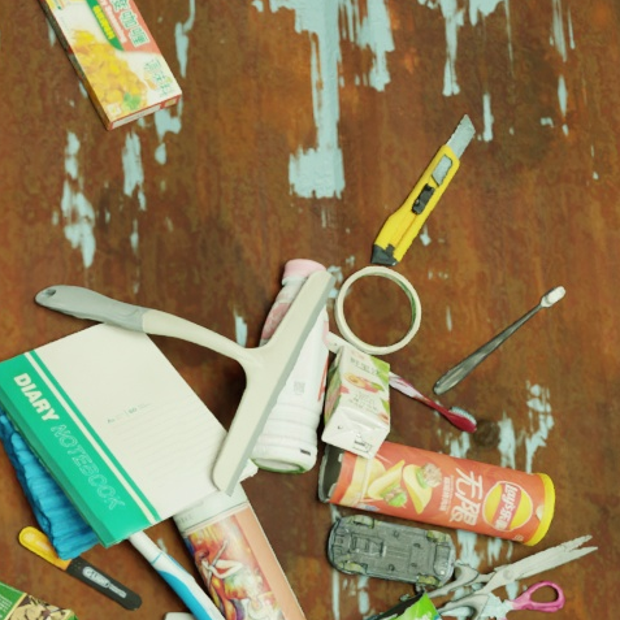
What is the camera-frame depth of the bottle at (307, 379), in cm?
111.3
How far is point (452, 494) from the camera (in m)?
1.093
